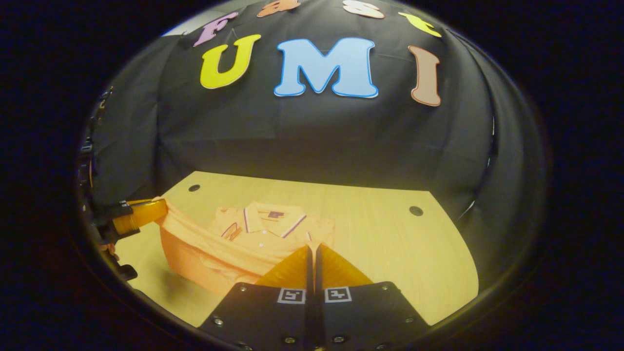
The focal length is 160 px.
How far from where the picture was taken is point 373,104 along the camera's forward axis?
418 mm

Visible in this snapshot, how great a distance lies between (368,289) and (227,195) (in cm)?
54.1

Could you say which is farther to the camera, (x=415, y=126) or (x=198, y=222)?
(x=415, y=126)

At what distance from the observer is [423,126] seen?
41.7 centimetres

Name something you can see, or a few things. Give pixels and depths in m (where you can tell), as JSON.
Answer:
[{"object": "orange shirt", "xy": [229, 243]}, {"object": "wooden table", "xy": [399, 253], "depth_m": 0.293}]

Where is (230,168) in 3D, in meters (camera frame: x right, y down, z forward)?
(-0.353, -0.056, 0.607)

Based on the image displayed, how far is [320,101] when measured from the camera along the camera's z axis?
17.33 inches

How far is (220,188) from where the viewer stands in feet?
1.730

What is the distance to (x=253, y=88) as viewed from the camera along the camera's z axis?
1.434ft

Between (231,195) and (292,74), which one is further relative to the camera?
(231,195)

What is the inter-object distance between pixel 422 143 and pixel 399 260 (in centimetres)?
45.2

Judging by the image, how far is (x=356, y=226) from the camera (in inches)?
15.25

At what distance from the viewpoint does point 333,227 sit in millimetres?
380

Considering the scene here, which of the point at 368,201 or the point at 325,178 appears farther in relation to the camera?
the point at 325,178

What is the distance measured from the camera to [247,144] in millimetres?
545

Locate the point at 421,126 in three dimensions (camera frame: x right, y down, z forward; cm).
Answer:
(38.8, -21.7, 41.9)

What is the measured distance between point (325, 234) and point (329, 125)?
14.75 inches
